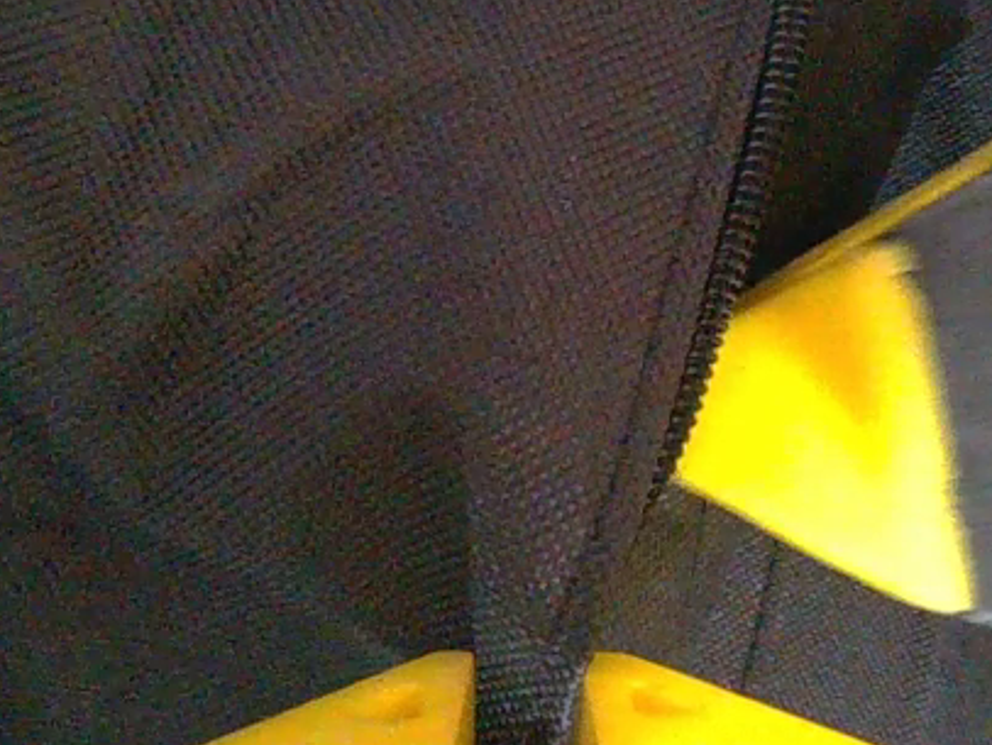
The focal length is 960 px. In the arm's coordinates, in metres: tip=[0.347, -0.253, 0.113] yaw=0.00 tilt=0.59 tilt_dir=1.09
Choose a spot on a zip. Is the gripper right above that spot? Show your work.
Zip: pixel (756, 128)
Going straight down, the gripper lands at: (528, 702)
Error right in the image ≈ 0.026 m
Error up in the image ≈ 0.058 m
Image right, in the arm's axes = (cos(yaw), sin(yaw)) = (cos(0.00), sin(0.00)) = (1.000, 0.000)
Image up, in the arm's axes = (-sin(yaw), cos(yaw)) = (0.000, 1.000)
Move = error right × image right + error up × image up = 0.026 × (1.000, 0.000) + 0.058 × (0.000, 1.000) = (0.026, 0.058) m
New position = tip + move = (0.347, -0.253) + (0.026, 0.058) = (0.373, -0.195) m
Length of the move = √(0.026² + 0.058²) = 0.064 m
Lined up (within 0.02 m)? 0.064 ≥ 0.02, so no
